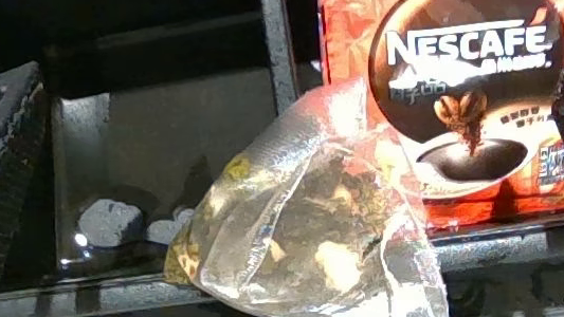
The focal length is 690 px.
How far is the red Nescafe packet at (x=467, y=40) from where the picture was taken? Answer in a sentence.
The estimated depth of the red Nescafe packet at (x=467, y=40) from the camera is 0.156m.
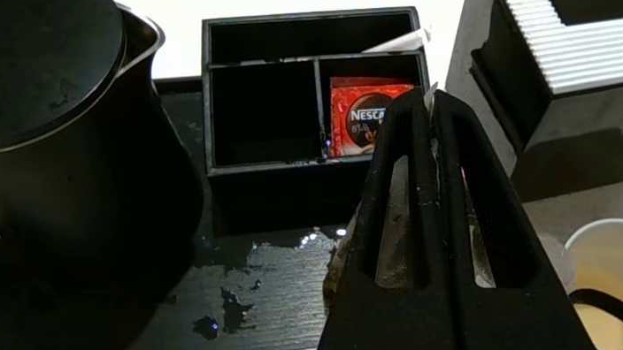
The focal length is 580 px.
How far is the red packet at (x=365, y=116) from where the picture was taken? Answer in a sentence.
The estimated depth of the red packet at (x=365, y=116) from the camera is 0.434m.
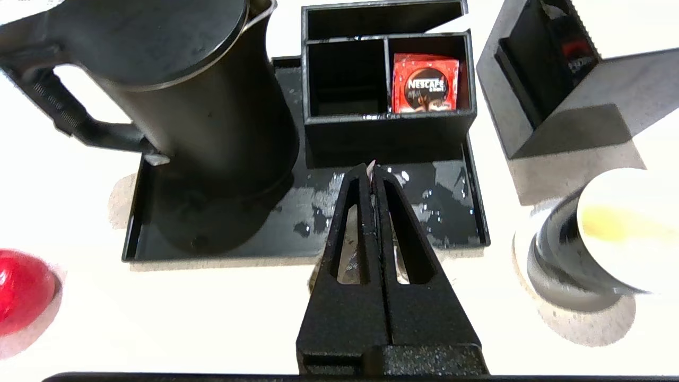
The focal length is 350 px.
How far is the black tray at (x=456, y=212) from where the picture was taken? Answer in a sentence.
The estimated depth of the black tray at (x=456, y=212) from the camera is 0.344m.
